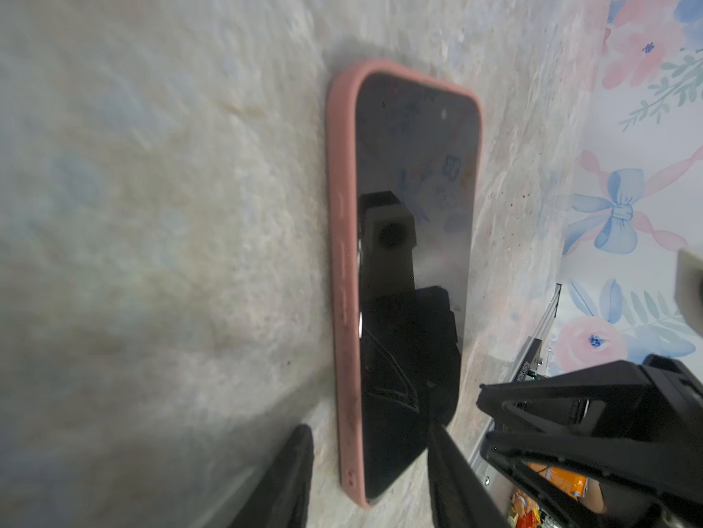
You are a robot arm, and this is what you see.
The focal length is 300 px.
In this image, the black phone near [411, 137] sits on the gripper's right.
From the fingertips, the distance to the pink case near [342, 274] comes to 2 inches.
Measured from the camera, the black phone near [411, 137] is 4 inches away.
